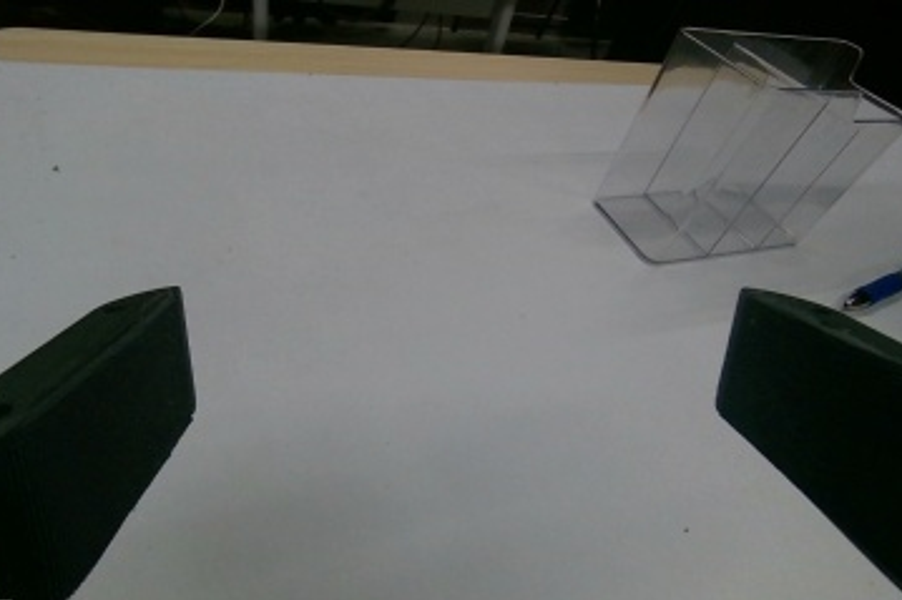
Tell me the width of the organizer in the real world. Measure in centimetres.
16.3

